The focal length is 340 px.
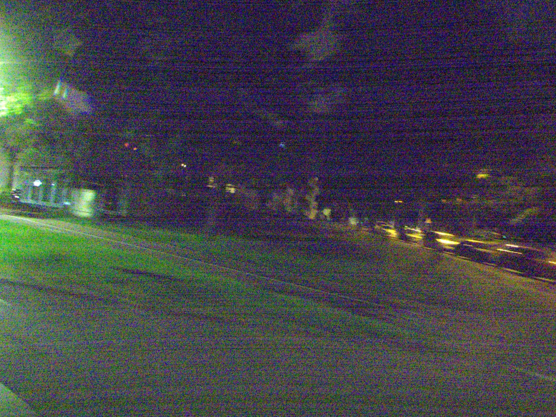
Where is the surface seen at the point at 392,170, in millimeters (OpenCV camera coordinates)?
(3550, -1130, 10803)

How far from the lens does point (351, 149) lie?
494 inches

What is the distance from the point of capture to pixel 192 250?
39.7 feet

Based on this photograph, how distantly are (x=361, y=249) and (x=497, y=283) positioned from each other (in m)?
7.96

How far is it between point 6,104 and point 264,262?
45.2ft

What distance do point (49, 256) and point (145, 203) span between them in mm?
23997

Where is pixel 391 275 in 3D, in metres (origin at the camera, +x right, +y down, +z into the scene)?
(3.79, 2.15, 11.55)

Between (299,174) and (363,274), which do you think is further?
(299,174)

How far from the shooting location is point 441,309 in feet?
25.7

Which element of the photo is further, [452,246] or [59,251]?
[452,246]

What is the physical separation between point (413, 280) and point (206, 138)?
32.4ft

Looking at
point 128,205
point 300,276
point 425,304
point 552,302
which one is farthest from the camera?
point 128,205

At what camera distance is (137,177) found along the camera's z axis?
92.7 ft

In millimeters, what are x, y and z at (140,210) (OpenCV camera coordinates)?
(-11688, 132, 28772)

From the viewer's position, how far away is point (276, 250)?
46.6ft

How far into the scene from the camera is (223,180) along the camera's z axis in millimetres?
15429

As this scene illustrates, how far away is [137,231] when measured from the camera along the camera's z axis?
14828 millimetres

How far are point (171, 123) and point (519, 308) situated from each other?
12013 mm

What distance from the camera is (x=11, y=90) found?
1608 cm

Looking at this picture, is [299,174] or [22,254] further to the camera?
[299,174]

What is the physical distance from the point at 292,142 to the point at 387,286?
4.99 meters

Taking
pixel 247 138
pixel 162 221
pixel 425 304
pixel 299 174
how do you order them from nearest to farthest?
pixel 425 304 → pixel 247 138 → pixel 299 174 → pixel 162 221

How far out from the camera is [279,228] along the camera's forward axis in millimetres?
27143
